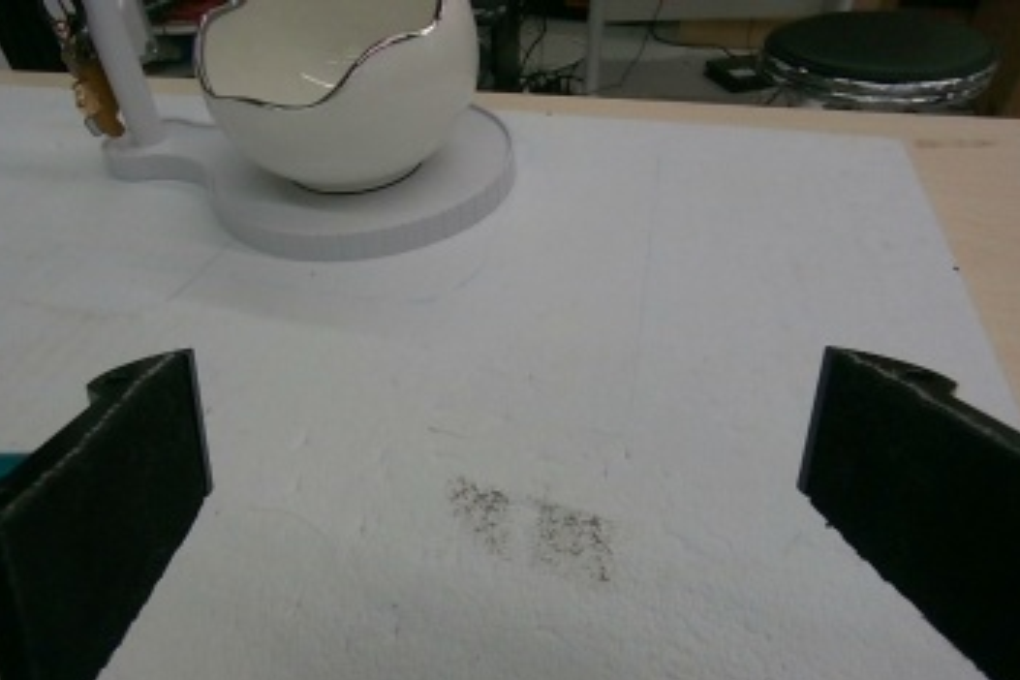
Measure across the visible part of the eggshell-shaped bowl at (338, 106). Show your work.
Actual size ≈ 12.2 cm
Edges: (204, 95), (472, 95)
Apparent size = 472 - 204 = 268 px
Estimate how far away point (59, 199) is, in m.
0.37
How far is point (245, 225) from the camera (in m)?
0.31
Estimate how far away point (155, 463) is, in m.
0.08
